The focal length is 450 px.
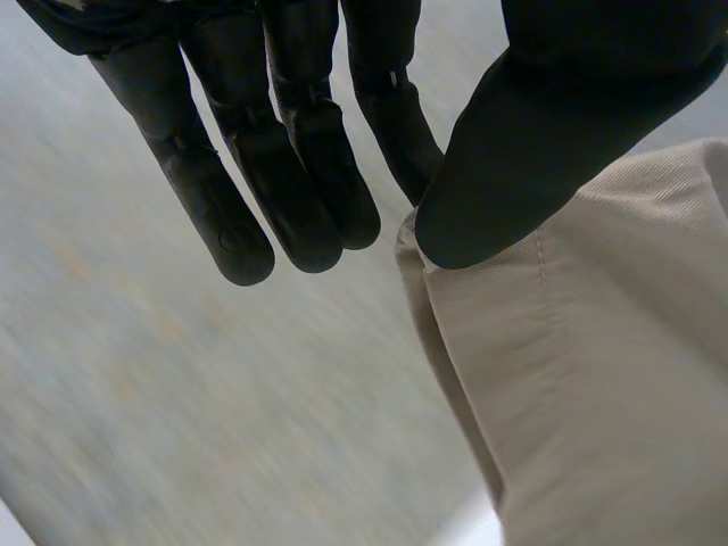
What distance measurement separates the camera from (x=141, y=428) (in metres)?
0.551

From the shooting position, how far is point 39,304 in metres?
0.571

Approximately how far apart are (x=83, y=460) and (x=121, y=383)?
9.7 cm

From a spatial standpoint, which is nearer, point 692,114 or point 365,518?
point 365,518

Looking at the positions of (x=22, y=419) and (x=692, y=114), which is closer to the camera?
(x=22, y=419)

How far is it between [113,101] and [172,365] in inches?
15.41

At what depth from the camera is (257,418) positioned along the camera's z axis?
0.564m

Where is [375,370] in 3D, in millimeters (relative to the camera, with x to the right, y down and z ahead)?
(14, 123, 588)

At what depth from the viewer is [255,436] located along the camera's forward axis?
55.9 centimetres

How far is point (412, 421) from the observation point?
0.578m

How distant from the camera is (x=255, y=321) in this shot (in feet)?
1.930

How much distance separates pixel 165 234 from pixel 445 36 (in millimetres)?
522

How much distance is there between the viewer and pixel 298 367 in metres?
0.580

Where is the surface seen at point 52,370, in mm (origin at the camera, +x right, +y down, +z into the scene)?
(-393, 118, 557)

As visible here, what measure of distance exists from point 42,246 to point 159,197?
0.532 feet

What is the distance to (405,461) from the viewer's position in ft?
1.861

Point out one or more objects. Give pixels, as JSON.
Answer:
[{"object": "cloth", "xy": [592, 375]}]
